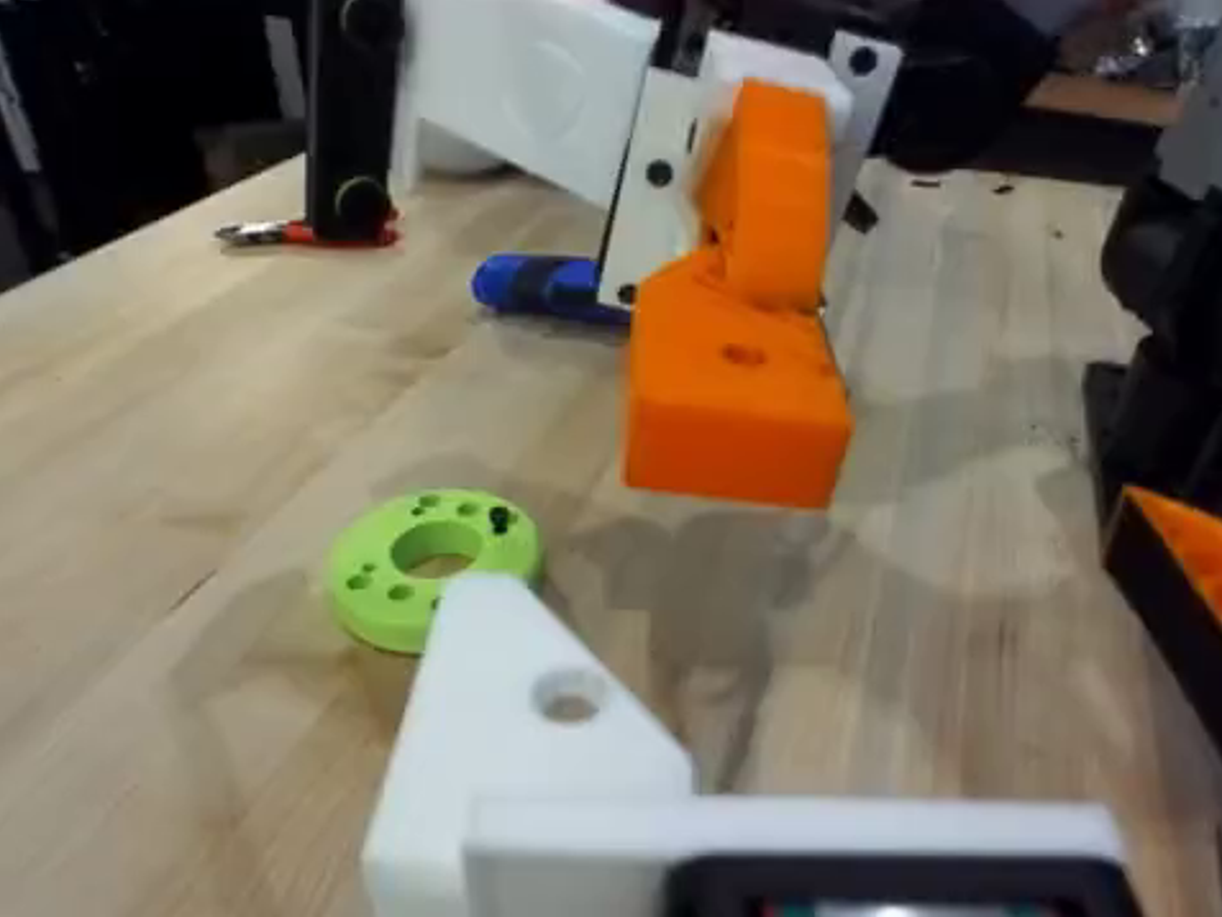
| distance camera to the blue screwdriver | 59.9 centimetres |
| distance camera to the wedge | 16.1 centimetres |
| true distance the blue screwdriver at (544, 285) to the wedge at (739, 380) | 46.0 centimetres |
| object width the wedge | 3.7 centimetres |
